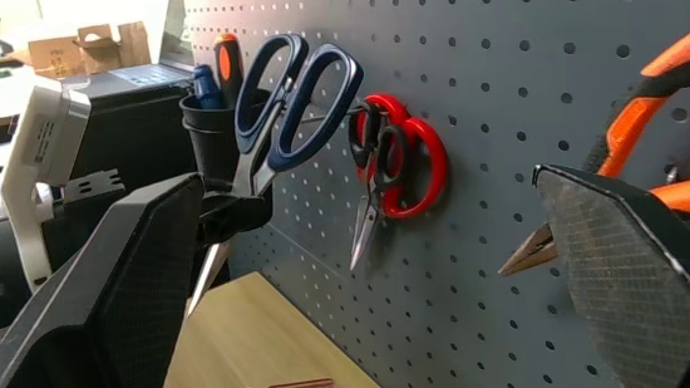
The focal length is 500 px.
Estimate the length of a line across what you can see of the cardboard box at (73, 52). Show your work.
Actual size ≈ 37.6 cm
Opposite edges: (25, 61), (147, 39)
Size in the image = √((147 - 25)² + (61 - 39)²) = 124 px
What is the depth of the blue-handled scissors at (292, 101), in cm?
28.2
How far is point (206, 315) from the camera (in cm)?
59.3
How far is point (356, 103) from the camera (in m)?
0.373
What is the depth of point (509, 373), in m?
0.313
